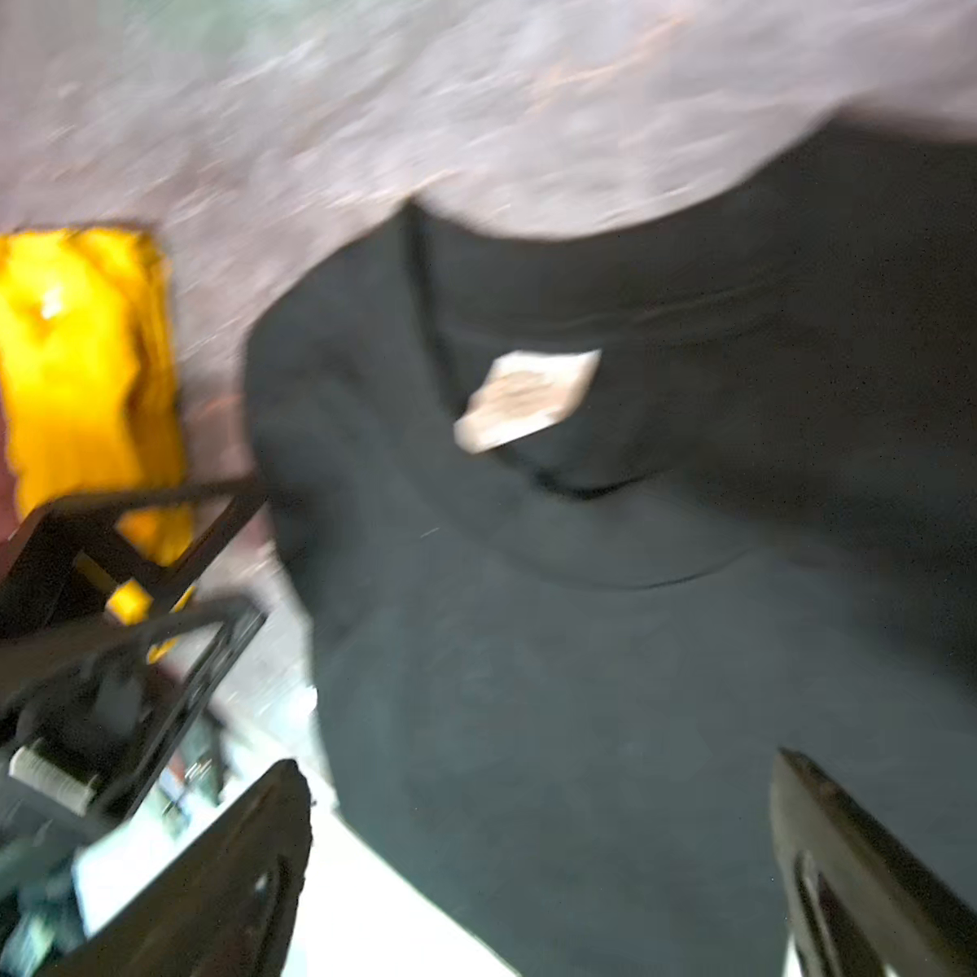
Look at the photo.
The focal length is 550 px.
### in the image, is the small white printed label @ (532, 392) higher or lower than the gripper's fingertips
higher

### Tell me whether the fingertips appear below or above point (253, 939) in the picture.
above

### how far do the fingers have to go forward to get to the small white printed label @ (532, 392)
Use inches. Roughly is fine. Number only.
4

